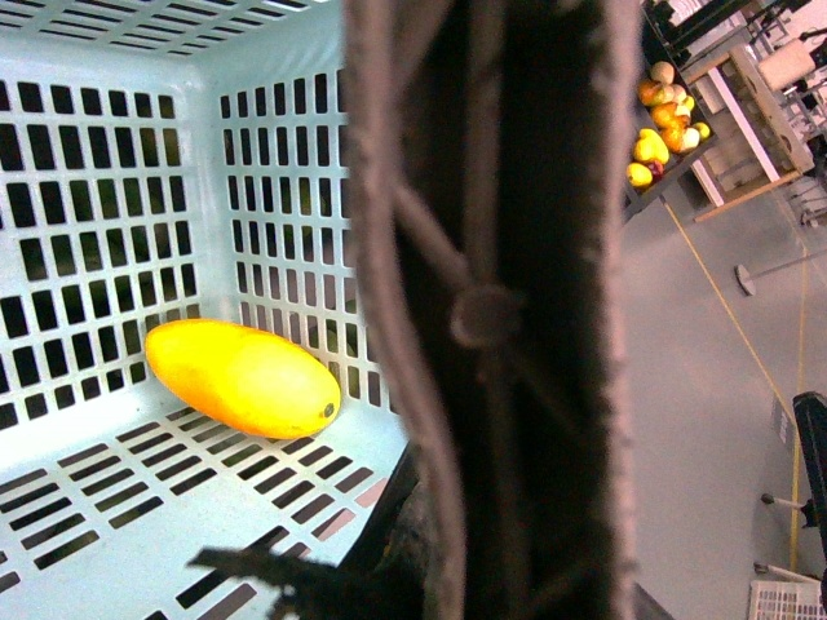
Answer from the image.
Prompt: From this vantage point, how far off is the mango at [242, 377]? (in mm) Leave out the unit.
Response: 278

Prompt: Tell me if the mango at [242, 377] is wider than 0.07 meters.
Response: No.

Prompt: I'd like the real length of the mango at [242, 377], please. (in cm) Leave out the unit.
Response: 11.8

